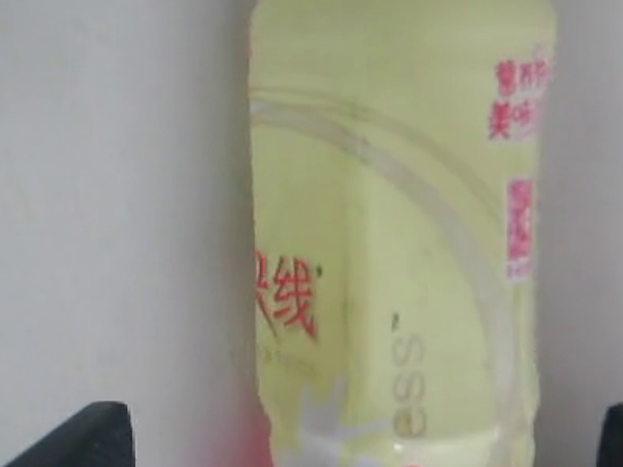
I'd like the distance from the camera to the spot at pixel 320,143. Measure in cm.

14.5 cm.

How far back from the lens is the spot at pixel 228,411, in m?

0.201 m.

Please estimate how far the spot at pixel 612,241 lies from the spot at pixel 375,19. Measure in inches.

5.0 in.

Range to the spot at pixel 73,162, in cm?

18.4 cm.

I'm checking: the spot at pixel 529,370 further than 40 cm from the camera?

No.

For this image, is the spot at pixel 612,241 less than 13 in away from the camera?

Yes.

